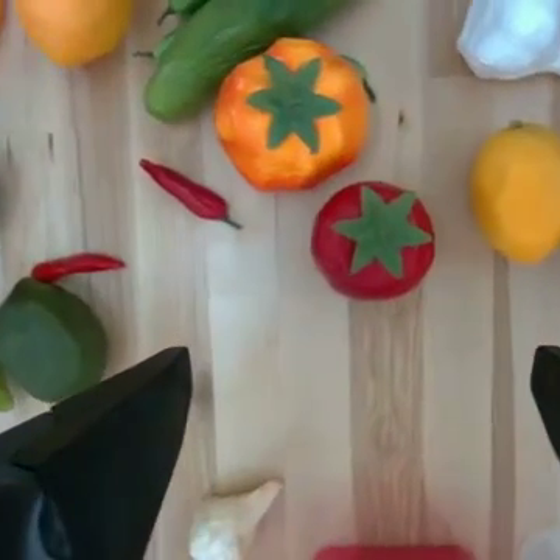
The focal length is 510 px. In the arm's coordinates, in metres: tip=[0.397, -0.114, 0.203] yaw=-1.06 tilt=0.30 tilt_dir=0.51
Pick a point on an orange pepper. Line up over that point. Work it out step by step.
Orange pepper: pixel (291, 108)
Going straight down, the gripper lands at: (334, 300)
Gap right in the picture ~ -0.023 m
Gap up in the picture ~ 0.099 m
Picture right, in the arm's axes = (cos(yaw), sin(yaw)) = (cos(-1.06), sin(-1.06)) = (0.489, -0.872)
Picture up, in the arm's axes = (-sin(yaw), cos(yaw)) = (0.872, 0.489)
Move = gap right * picture right + gap up * picture up = -0.023 * (0.489, -0.872) + 0.099 * (0.872, 0.489) = (0.075, 0.068) m
New position = tip + move = (0.397, -0.114) + (0.075, 0.068) = (0.472, -0.046) m
Length of the move = sqrt(0.075**2 + 0.068**2) = 0.101 m
Lined up before the move (within 0.02 m)? 0.101 >= 0.02, so no
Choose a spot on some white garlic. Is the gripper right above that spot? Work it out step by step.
White garlic: pixel (509, 44)
Going straight down, the gripper lands at: (334, 300)
Gap right in the picture ~ 0.086 m
Gap up in the picture ~ 0.134 m
Picture right, in the arm's axes = (cos(yaw), sin(yaw)) = (cos(-1.06), sin(-1.06)) = (0.489, -0.872)
Picture up, in the arm's axes = (-sin(yaw), cos(yaw)) = (0.872, 0.489)
Move = gap right * picture right + gap up * picture up = 0.086 * (0.489, -0.872) + 0.134 * (0.872, 0.489) = (0.159, -0.009) m
New position = tip + move = (0.397, -0.114) + (0.159, -0.009) = (0.556, -0.123) m
Length of the move = sqrt(0.159**2 + (-0.009)**2) = 0.159 m
Lined up (within 0.02 m)? 0.159 >= 0.02, so no
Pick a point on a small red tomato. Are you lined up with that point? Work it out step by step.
Small red tomato: pixel (371, 238)
Going straight down, the gripper lands at: (334, 300)
Gap right in the picture ~ 0.016 m
Gap up in the picture ~ 0.035 m
Picture right, in the arm's axes = (cos(yaw), sin(yaw)) = (cos(-1.06), sin(-1.06)) = (0.489, -0.872)
Picture up, in the arm's axes = (-sin(yaw), cos(yaw)) = (0.872, 0.489)
Move = gap right * picture right + gap up * picture up = 0.016 * (0.489, -0.872) + 0.035 * (0.872, 0.489) = (0.038, 0.003) m
New position = tip + move = (0.397, -0.114) + (0.038, 0.003) = (0.435, -0.111) m
Length of the move = sqrt(0.038**2 + 0.003**2) = 0.038 m
Lined up (within 0.02 m)? 0.038 >= 0.02, so no
